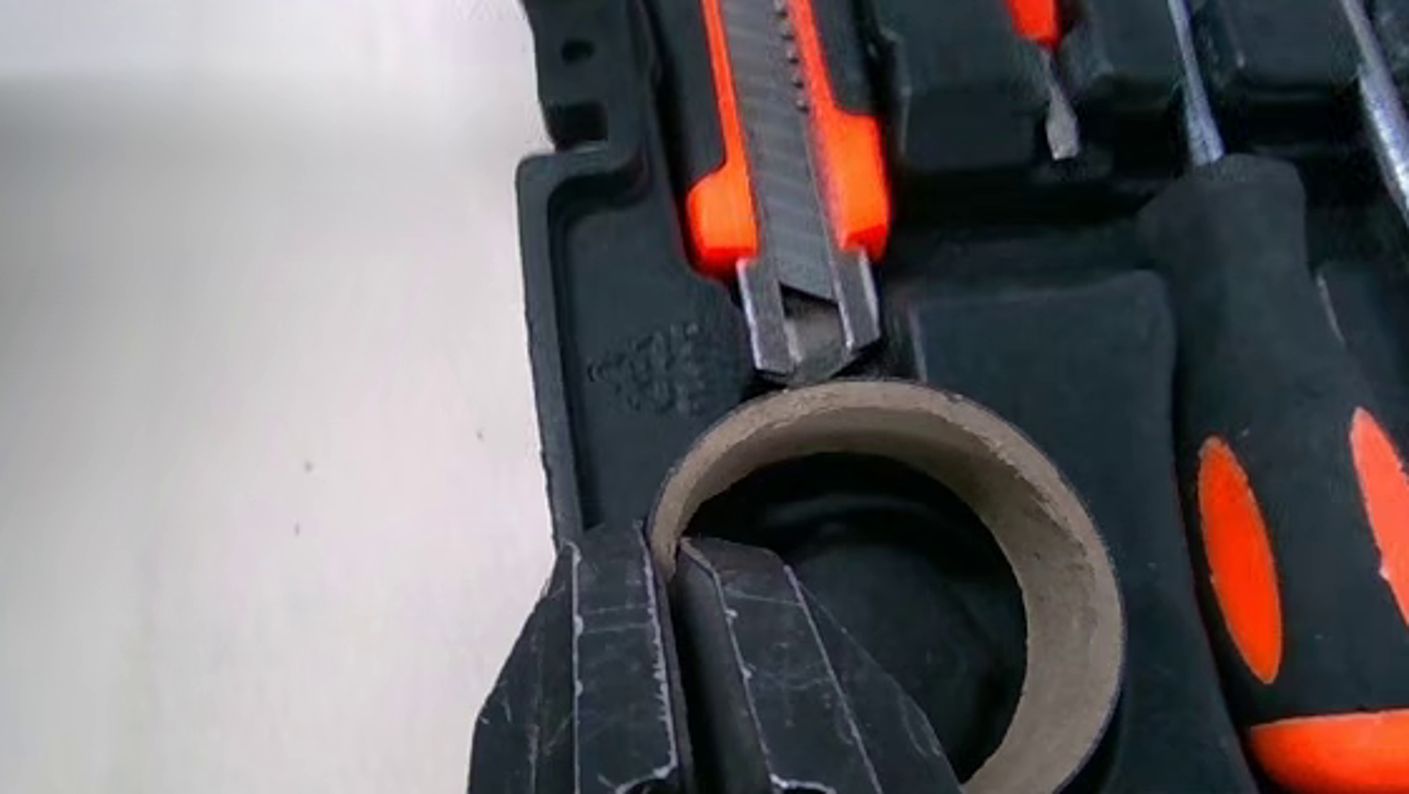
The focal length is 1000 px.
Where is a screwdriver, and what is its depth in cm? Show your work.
Pixel: (787, 204)
Opposite edges: (686, 168), (878, 129)
Span in pixels = sqrt((878 - 686)^2 + (168 - 129)^2) = 196 px
Actual span: about 2.9 cm
Distance = focal length * actual span / span in pixels = 1000 * 2.9 / 196 = 14.8 cm
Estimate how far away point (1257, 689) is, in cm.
11.9
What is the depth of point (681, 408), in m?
0.132
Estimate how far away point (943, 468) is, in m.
0.125
